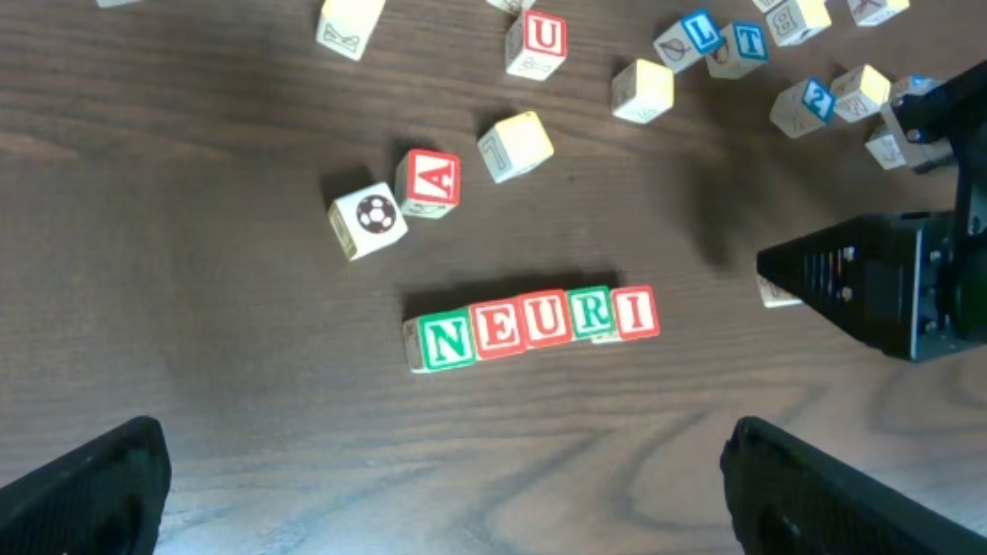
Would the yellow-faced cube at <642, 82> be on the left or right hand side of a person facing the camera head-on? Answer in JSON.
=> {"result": "left"}
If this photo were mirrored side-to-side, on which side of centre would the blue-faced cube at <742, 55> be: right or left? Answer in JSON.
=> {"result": "left"}
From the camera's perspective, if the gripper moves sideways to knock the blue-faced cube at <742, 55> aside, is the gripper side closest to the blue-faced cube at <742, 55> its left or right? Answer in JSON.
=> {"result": "right"}
